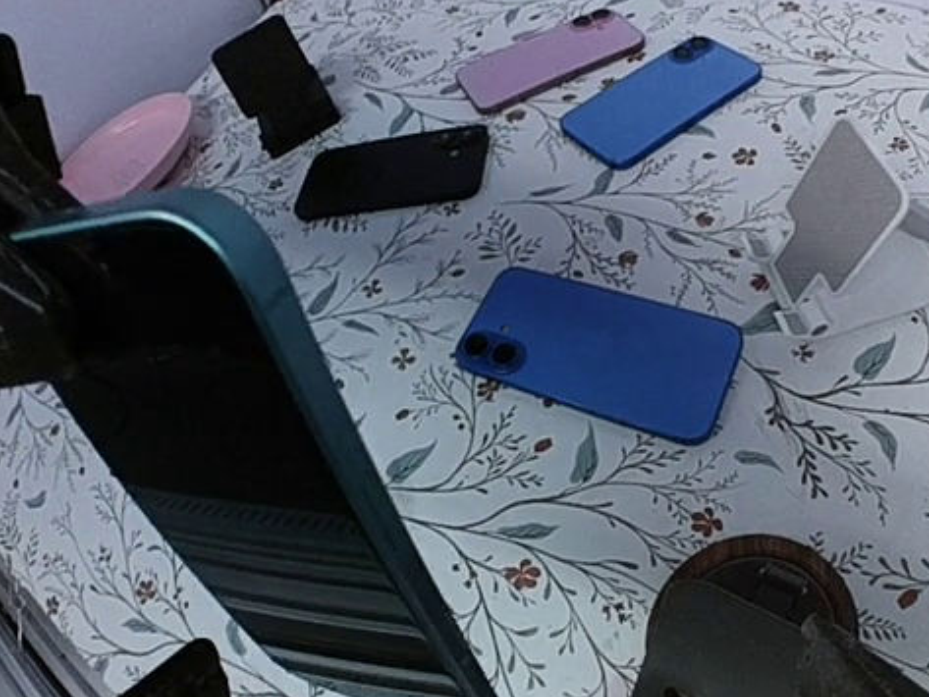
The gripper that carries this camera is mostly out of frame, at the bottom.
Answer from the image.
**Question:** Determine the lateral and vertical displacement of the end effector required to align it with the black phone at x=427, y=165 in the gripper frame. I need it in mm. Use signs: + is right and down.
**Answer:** (-55, 0)

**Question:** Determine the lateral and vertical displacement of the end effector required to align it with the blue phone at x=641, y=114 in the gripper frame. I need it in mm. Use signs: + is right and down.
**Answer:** (93, -40)

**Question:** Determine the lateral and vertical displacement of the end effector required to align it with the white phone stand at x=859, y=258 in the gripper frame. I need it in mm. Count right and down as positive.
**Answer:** (158, -4)

